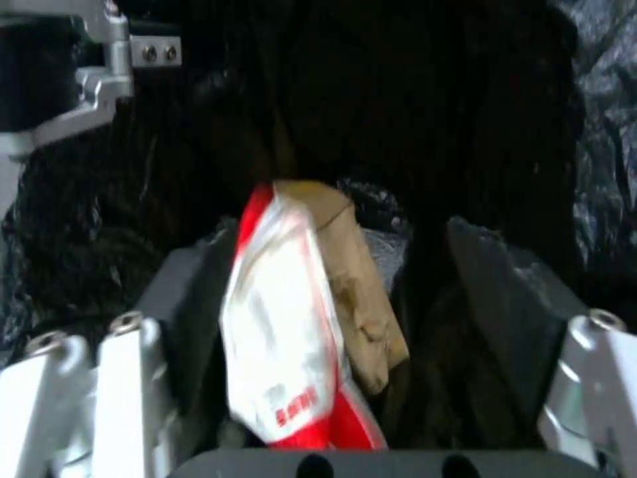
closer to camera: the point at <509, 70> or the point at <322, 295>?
point at <509, 70>
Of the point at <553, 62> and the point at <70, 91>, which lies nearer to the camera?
point at <70, 91>
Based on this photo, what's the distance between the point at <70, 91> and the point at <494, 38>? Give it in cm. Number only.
19.6
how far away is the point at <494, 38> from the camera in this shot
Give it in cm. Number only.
16.9
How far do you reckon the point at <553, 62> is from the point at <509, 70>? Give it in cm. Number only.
2.0
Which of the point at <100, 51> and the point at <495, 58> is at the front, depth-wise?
point at <100, 51>
